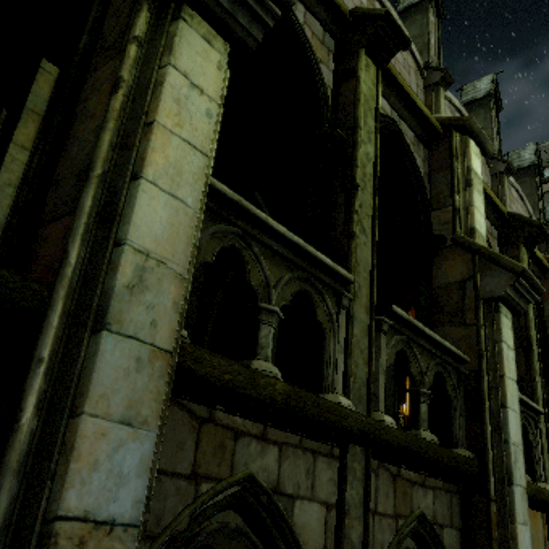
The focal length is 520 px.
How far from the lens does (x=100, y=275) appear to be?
2.68 metres

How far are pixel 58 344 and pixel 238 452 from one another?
1.81m

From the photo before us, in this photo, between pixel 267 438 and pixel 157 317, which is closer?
pixel 157 317

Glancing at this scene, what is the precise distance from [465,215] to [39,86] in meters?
6.44

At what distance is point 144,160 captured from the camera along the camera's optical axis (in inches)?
117

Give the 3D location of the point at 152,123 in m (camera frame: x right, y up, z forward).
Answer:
(-0.77, 0.93, 3.10)

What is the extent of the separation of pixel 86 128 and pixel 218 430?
7.60 feet

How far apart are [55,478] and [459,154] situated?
8.29 m

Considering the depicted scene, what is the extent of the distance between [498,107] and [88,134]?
24.6m

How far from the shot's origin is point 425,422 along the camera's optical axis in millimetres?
6201

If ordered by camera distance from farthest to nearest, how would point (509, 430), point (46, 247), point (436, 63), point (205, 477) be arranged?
1. point (436, 63)
2. point (509, 430)
3. point (205, 477)
4. point (46, 247)

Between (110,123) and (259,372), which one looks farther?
(259,372)

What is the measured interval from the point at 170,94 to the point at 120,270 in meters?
1.27

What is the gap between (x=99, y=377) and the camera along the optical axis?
2.48m

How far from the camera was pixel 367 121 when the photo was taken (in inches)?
260

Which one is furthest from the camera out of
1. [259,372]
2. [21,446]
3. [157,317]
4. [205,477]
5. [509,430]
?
[509,430]

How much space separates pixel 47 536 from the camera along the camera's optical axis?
2.17 m

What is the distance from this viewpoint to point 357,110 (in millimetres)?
6450

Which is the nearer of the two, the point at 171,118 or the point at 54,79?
the point at 171,118

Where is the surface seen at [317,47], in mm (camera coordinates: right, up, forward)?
(509, 2969, 6834)

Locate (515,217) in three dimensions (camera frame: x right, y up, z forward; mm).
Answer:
(4842, 1188, 11239)

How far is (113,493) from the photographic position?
243 cm

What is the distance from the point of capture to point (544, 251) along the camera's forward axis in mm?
26000
